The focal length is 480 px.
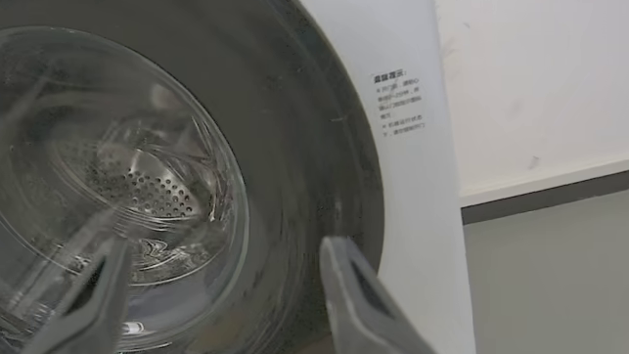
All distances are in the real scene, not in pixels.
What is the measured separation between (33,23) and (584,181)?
103.3 centimetres

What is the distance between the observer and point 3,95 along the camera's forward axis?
1.289ft

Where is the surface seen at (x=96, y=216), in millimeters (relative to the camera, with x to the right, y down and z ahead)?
(-226, 40, 473)

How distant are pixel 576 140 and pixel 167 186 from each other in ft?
2.784

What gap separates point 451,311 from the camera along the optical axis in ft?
1.395

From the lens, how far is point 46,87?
0.403 metres

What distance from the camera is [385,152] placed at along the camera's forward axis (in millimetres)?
355

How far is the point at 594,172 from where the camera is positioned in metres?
1.045

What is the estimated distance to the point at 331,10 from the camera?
1.040ft

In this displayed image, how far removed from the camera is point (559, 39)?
36.98 inches

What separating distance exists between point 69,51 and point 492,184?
889 millimetres

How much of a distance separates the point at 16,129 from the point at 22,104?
0.029 m

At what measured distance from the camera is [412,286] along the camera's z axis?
0.408 meters

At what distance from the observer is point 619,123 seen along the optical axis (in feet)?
3.305

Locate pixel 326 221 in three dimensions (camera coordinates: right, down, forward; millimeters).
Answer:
(7, 31, 343)

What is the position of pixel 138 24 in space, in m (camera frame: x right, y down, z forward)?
(-0.114, -0.099, 0.309)

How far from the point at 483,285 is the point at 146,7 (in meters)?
0.771
